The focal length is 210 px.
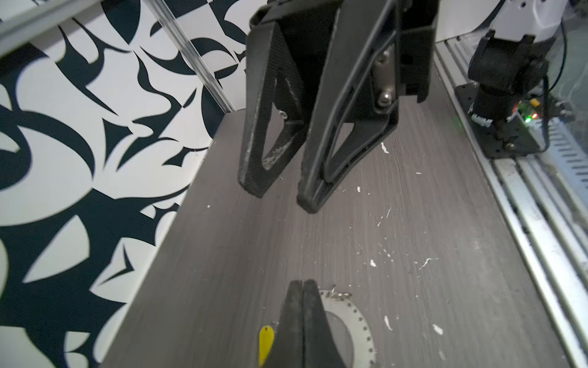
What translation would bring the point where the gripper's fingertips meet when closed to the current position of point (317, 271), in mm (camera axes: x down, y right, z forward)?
(106, 29, 263)

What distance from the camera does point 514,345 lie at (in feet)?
0.781

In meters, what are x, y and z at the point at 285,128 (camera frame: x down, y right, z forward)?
(-0.029, -0.010, 0.135)

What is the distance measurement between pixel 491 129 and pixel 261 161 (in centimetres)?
47.3

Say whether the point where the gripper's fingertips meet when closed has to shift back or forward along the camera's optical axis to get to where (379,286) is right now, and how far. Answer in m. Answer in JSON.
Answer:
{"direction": "forward", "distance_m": 0.221}

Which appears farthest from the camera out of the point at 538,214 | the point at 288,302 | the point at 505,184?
the point at 505,184

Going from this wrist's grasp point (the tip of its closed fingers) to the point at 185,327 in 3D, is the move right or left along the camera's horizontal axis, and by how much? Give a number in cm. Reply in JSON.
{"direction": "left", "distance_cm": 21.6}

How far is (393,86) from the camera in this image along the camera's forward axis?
103 mm

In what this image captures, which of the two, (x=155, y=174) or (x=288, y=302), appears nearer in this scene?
(x=288, y=302)

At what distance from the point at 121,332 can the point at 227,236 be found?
270 millimetres

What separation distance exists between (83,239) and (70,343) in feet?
0.579

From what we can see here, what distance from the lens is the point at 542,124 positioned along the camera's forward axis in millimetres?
338

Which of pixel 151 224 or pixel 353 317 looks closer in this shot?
pixel 353 317

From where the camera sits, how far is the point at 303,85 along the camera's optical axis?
130 mm

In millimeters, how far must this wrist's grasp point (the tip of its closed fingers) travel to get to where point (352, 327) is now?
266

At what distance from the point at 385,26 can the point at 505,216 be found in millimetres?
374

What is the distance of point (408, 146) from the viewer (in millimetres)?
436

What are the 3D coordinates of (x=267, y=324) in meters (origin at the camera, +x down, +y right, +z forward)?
(0.229, -0.056, 0.338)

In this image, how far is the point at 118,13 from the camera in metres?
0.520

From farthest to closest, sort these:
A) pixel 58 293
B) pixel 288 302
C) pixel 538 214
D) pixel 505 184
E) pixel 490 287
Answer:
pixel 58 293, pixel 505 184, pixel 538 214, pixel 490 287, pixel 288 302

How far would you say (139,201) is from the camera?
52.5cm

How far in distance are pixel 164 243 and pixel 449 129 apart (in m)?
0.713

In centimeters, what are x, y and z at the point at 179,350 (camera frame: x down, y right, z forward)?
(28.8, -21.5, 36.1)

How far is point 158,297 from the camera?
43.8 centimetres

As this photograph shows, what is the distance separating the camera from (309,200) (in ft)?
0.260
